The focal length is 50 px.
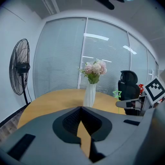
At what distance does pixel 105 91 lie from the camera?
92.4cm

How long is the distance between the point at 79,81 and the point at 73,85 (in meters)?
0.119

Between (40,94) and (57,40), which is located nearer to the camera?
(57,40)

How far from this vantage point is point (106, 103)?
1.561ft

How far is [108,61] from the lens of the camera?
83.0 centimetres

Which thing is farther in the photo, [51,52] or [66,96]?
[51,52]

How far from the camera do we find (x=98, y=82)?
0.894 meters

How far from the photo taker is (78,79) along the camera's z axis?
87.2cm

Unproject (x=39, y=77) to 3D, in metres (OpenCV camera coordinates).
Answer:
(-0.937, -0.110, 0.864)

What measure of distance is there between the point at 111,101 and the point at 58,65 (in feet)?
3.347

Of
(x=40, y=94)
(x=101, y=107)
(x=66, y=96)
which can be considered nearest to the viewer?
(x=101, y=107)

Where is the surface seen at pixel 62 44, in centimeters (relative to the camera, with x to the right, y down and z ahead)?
(-38.7, -73.3, 75.9)

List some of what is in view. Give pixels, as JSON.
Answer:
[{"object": "floor fan", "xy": [19, 68]}]

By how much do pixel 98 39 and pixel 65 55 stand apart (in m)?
0.718

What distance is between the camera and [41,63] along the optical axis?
813 mm

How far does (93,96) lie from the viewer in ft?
0.981

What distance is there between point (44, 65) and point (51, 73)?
259 millimetres
